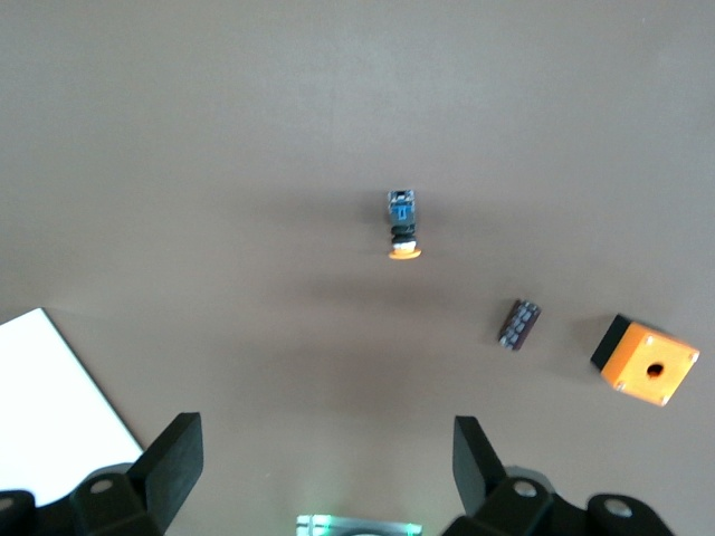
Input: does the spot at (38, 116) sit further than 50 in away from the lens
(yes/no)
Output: no
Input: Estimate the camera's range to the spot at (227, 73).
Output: 0.494 m
